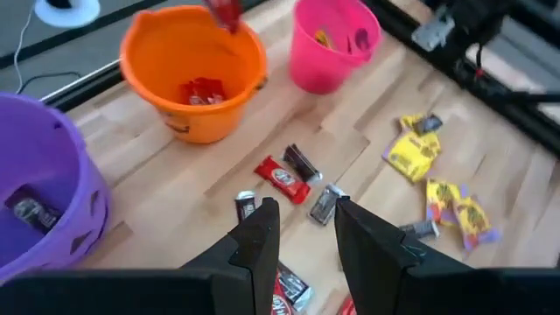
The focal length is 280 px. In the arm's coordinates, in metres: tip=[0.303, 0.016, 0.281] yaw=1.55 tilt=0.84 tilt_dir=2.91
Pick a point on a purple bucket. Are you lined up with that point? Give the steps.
Purple bucket: pixel (45, 161)
Spot straight below the gripper: (239, 275)
Offset right in the image ≈ -0.247 m
Offset up in the image ≈ 0.121 m
Image right, in the arm's axes = (cos(yaw), sin(yaw)) = (cos(1.55), sin(1.55)) = (0.021, 1.000)
Image up, in the arm's axes = (-sin(yaw), cos(yaw)) = (-1.000, 0.021)
Move = offset right × image right + offset up × image up = -0.247 × (0.021, 1.000) + 0.121 × (-1.000, 0.021) = (-0.126, -0.244) m
Goal = tip + move = (0.303, 0.016) + (-0.126, -0.244) = (0.177, -0.228) m
Length of the move = √((-0.126)² + (-0.244)²) = 0.275 m
Lined up (within 0.02 m)? 0.275 ≥ 0.02, so no
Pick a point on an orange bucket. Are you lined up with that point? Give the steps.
Orange bucket: pixel (178, 49)
Spot straight below the gripper: (239, 275)
Offset right in the image ≈ -0.114 m
Offset up in the image ≈ 0.284 m
Image right, in the arm's axes = (cos(yaw), sin(yaw)) = (cos(1.55), sin(1.55)) = (0.021, 1.000)
Image up, in the arm's axes = (-sin(yaw), cos(yaw)) = (-1.000, 0.021)
Move = offset right × image right + offset up × image up = -0.114 × (0.021, 1.000) + 0.284 × (-1.000, 0.021) = (-0.286, -0.108) m
Goal = tip + move = (0.303, 0.016) + (-0.286, -0.108) = (0.017, -0.092) m
Length of the move = √((-0.286)² + (-0.108)²) = 0.306 m
Lined up (within 0.02 m)? 0.306 ≥ 0.02, so no
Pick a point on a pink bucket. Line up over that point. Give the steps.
Pink bucket: pixel (321, 65)
Spot straight below the gripper: (239, 275)
Offset right in the image ≈ 0.100 m
Offset up in the image ≈ 0.303 m
Image right, in the arm's axes = (cos(yaw), sin(yaw)) = (cos(1.55), sin(1.55)) = (0.021, 1.000)
Image up, in the arm's axes = (-sin(yaw), cos(yaw)) = (-1.000, 0.021)
Move = offset right × image right + offset up × image up = 0.100 × (0.021, 1.000) + 0.303 × (-1.000, 0.021) = (-0.301, 0.106) m
Goal = tip + move = (0.303, 0.016) + (-0.301, 0.106) = (0.002, 0.122) m
Length of the move = √((-0.301)² + 0.106²) = 0.319 m
Lined up before moving (within 0.02 m)? 0.319 ≥ 0.02, so no
